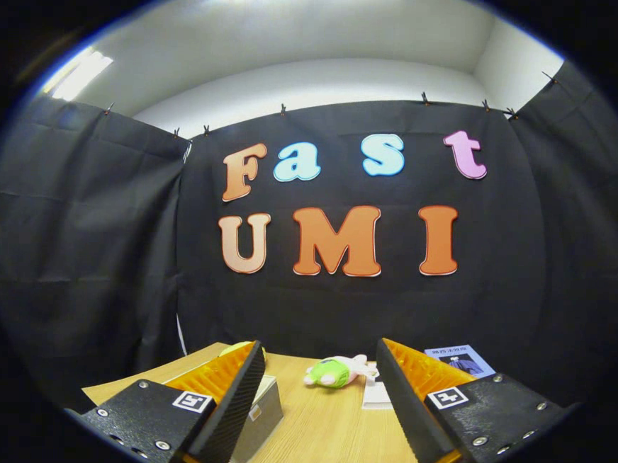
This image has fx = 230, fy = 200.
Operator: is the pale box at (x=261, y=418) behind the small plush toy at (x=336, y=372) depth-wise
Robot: No.
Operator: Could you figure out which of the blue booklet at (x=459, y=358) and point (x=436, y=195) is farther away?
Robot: Point (x=436, y=195).
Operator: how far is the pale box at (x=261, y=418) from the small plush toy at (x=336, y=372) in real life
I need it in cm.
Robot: Around 27.4 cm.
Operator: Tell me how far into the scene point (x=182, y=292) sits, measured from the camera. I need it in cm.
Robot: Around 111.1 cm.
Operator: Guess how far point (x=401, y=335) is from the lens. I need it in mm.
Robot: Around 784 mm.
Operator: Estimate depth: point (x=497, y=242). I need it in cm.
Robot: Around 73.1 cm.
